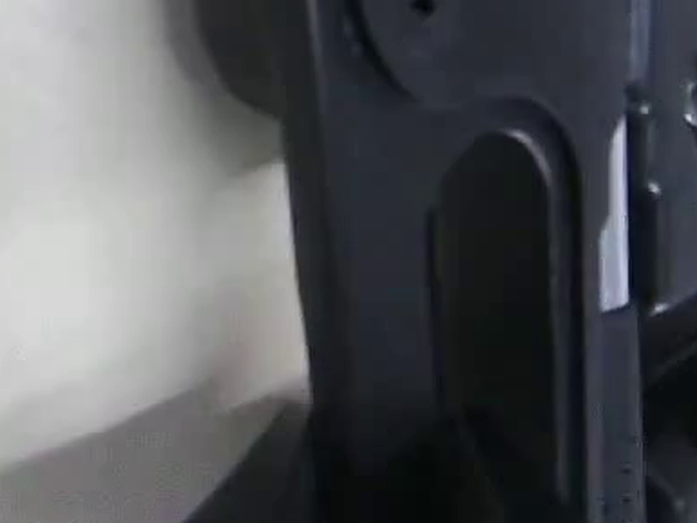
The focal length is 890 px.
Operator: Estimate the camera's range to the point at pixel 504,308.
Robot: 0.125 m
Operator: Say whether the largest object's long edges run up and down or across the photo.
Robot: Its long edges run mostly up and down the photo.
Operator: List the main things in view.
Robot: A dark moulded part with a long rounded recess, a pale backdrop and a grey surface are in view.
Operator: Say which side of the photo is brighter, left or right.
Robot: The left side
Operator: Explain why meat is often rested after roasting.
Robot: Resting lets the juices settle back through the meat so that less is lost when it is carved.
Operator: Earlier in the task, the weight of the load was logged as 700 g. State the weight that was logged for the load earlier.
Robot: 700 g
